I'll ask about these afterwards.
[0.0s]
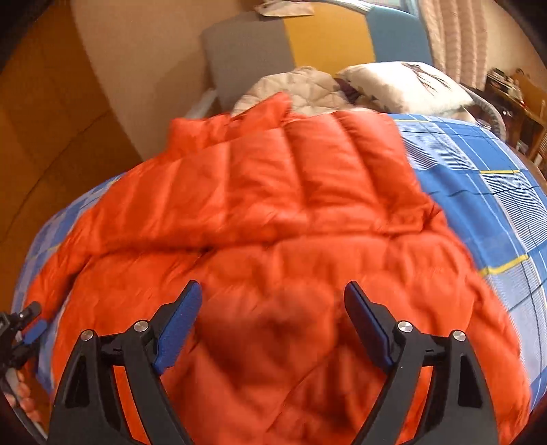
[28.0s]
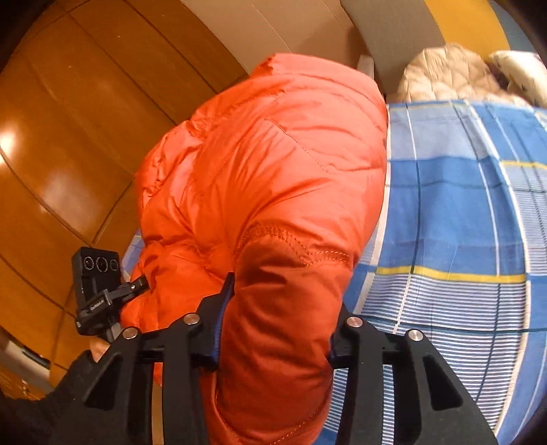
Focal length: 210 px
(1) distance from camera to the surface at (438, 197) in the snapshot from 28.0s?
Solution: Approximately 7.6 in
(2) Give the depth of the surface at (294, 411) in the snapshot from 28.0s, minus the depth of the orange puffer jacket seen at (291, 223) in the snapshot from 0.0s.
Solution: -3.9 in
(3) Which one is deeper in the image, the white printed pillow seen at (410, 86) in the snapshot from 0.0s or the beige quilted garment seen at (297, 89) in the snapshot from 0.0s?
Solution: The beige quilted garment
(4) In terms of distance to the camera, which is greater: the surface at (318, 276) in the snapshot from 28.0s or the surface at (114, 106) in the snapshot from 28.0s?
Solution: The surface at (114, 106) in the snapshot from 28.0s
